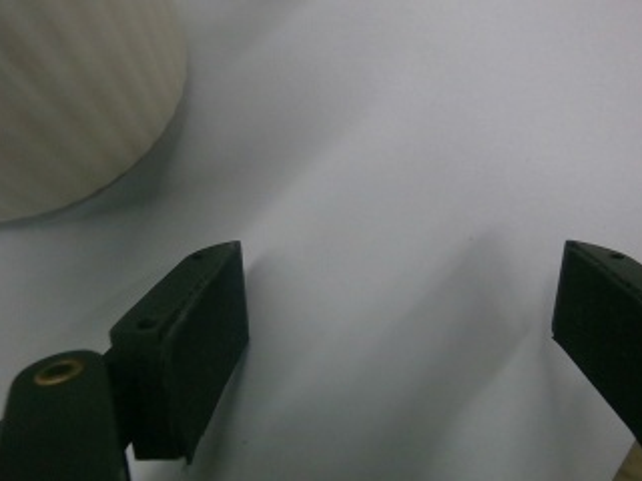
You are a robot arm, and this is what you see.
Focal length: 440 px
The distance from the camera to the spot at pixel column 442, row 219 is 4.7 inches.
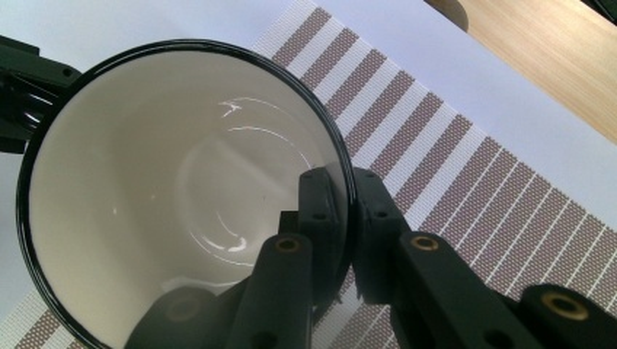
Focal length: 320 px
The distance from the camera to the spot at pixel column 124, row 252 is 3.7 inches.
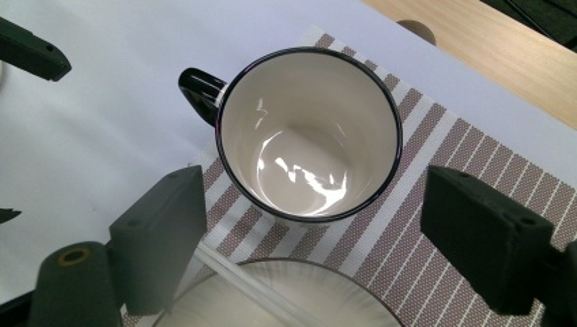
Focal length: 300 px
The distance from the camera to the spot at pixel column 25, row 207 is 9.0 inches.
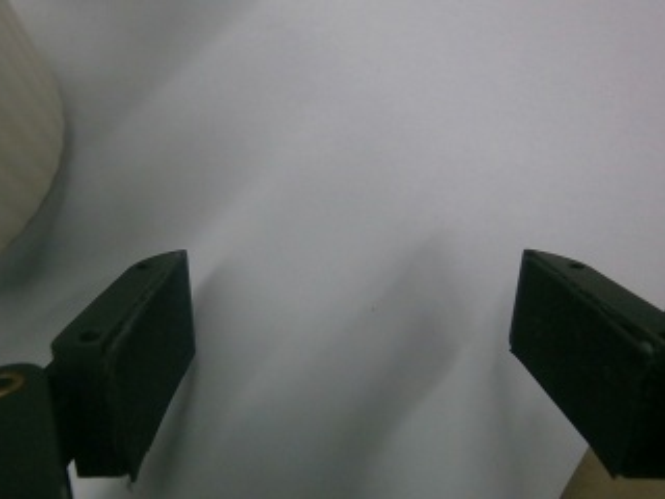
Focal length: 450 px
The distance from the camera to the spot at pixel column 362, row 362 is 4.5 inches.
